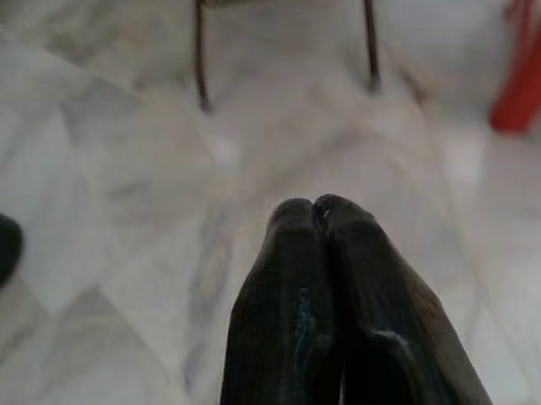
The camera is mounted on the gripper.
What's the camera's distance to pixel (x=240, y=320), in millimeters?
Depth: 61 millimeters.
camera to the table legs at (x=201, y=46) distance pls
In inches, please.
Roughly 35.5 inches.
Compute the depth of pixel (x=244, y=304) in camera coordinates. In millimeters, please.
Around 63 millimeters.
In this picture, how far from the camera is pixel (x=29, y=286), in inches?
The depth is 36.8 inches.
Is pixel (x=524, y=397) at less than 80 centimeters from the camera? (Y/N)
Y
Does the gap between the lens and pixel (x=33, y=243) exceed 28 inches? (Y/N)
Y
